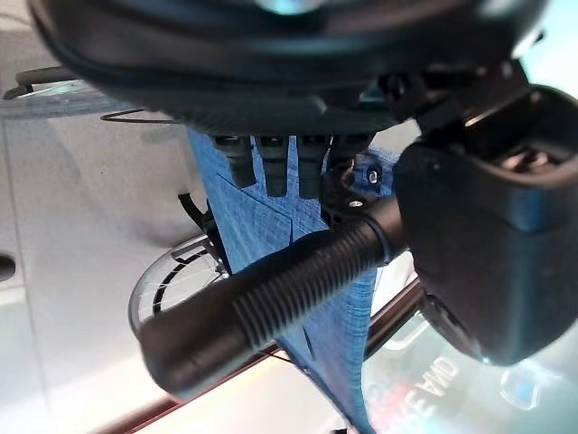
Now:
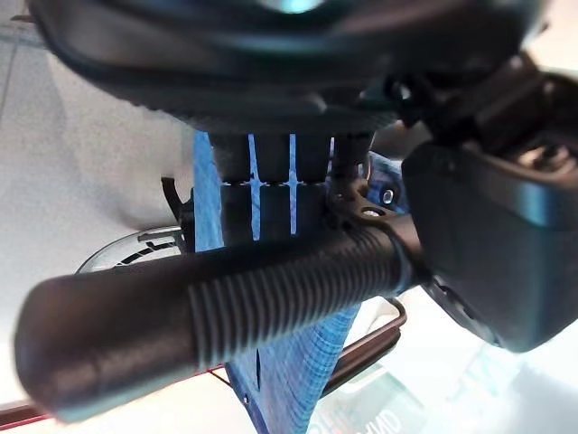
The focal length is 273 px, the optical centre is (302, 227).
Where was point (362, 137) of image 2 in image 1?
on the gripper
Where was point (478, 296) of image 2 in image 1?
on the gripper
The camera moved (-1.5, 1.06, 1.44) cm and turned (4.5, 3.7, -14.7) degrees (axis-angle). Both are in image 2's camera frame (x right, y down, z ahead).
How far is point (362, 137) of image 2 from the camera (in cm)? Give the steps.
Match in image 1: it moves with the camera, so can't triangulate
Depth by eye ≈ 11.8 cm
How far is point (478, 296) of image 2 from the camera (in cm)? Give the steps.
Match in image 1: it moves with the camera, so can't triangulate
Depth by eye ≈ 7.2 cm
